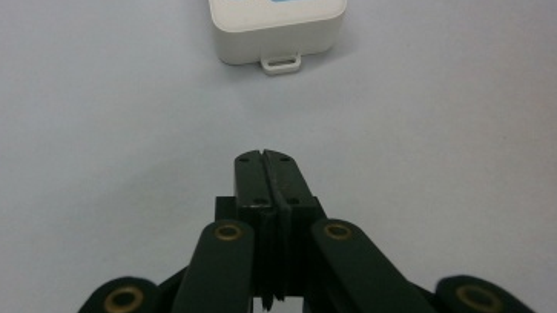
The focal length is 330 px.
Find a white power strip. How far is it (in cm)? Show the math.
Position in the image: (276, 8)
Endpoints: (214, 23), (339, 23)
Apparent size = 339 − 214 = 125 px
Real size ≈ 6.4 cm
Distance from the camera = focal length × real size ÷ apparent size = 330 × 6.4 ÷ 125 = 16.9 cm
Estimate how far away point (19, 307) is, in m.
0.15
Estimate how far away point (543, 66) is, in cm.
18.6
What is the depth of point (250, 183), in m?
0.09
